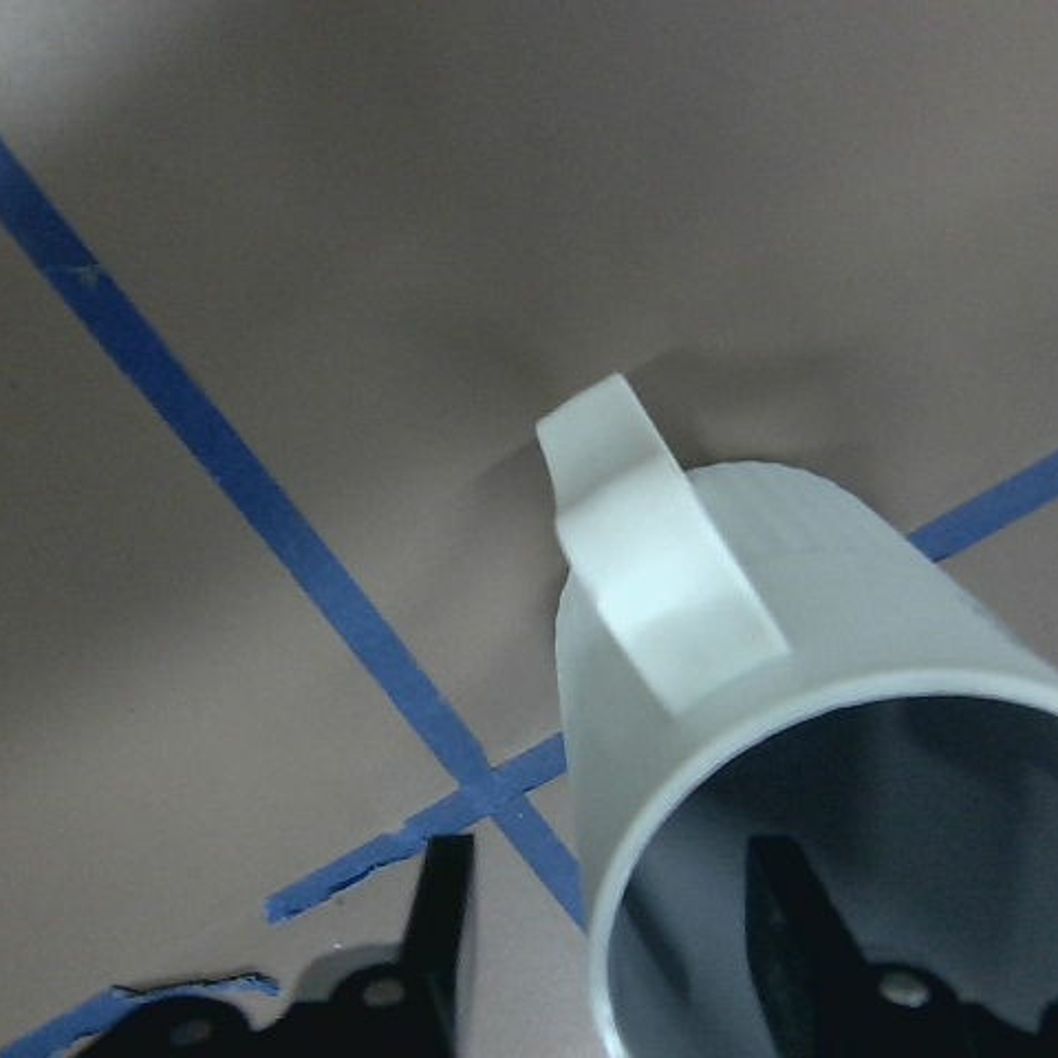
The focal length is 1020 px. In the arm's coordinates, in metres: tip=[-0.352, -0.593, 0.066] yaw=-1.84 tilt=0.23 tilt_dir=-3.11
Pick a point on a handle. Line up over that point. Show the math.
Handle: at (666, 585)
Where the gripper would land: (607, 899)
Offset right in the picture ~ 0.006 m
Offset up in the picture ~ 0.059 m
Picture right, in the arm's axes = (cos(yaw), sin(yaw)) = (cos(-1.84), sin(-1.84)) = (-0.266, -0.964)
Picture up, in the arm's axes = (-sin(yaw), cos(yaw)) = (0.964, -0.266)
Move = offset right * picture right + offset up * picture up = 0.006 * (-0.266, -0.964) + 0.059 * (0.964, -0.266) = (0.055, -0.021) m
Goal = tip + move = (-0.352, -0.593) + (0.055, -0.021) = (-0.297, -0.614) m
Distance to move = sqrt(0.055**2 + (-0.021)**2) = 0.059 m
Lined up before moving (within 0.02 m)? 0.059 >= 0.02, so no
